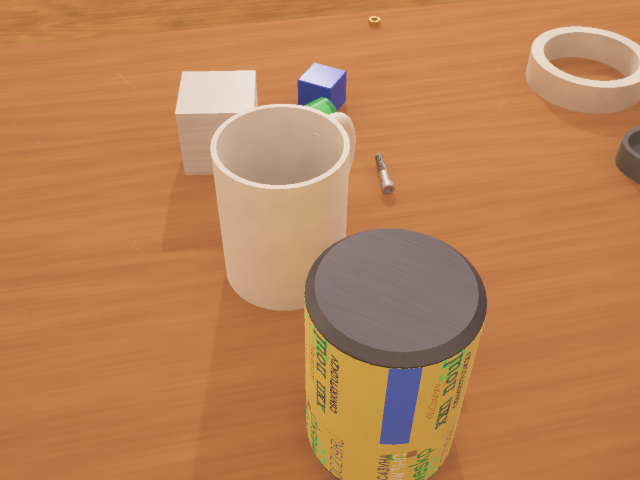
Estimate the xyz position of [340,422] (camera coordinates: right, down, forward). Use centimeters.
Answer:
(0.9, 7.8, 30.4)

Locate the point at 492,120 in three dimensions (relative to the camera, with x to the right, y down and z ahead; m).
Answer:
(0.135, -0.093, 0.555)

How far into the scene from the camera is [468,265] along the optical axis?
0.967 ft

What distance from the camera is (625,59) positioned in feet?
1.956

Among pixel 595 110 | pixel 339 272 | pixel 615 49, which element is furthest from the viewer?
pixel 615 49

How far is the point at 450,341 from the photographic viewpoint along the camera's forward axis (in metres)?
0.267

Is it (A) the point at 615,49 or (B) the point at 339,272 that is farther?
(A) the point at 615,49

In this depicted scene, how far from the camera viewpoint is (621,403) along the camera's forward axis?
0.375 metres

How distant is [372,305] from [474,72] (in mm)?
382

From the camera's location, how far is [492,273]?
44.1 cm

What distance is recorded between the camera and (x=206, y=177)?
50.4 centimetres

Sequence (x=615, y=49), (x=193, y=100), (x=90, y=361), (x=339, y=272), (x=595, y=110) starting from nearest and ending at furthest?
(x=339, y=272), (x=90, y=361), (x=193, y=100), (x=595, y=110), (x=615, y=49)

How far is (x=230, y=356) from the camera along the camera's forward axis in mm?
395

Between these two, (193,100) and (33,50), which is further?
(33,50)

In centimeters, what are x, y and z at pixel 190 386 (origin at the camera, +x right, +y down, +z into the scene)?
(-6.9, 7.9, 38.1)

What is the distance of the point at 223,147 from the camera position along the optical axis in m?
0.393

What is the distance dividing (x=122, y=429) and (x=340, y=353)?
15.2cm

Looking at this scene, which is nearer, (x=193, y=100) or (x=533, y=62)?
(x=193, y=100)

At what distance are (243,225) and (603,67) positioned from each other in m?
0.394

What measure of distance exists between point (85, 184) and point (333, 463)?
278 mm

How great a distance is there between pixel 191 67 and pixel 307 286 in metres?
0.373

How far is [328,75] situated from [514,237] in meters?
0.193

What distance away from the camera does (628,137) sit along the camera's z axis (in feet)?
1.673
